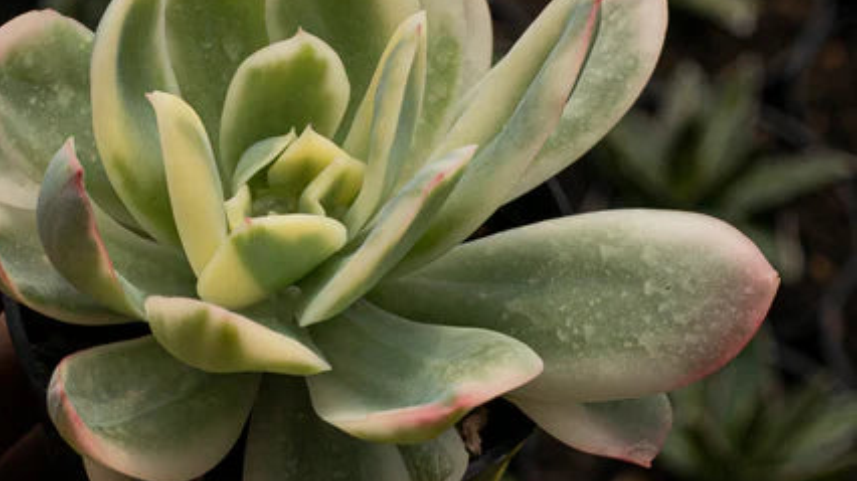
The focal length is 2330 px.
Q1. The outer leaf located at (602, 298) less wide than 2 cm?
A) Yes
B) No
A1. B

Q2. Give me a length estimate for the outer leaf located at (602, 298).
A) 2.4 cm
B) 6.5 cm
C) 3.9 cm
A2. B

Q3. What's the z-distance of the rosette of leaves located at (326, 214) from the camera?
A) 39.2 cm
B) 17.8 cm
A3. A

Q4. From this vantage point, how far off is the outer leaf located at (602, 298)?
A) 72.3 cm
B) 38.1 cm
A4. B

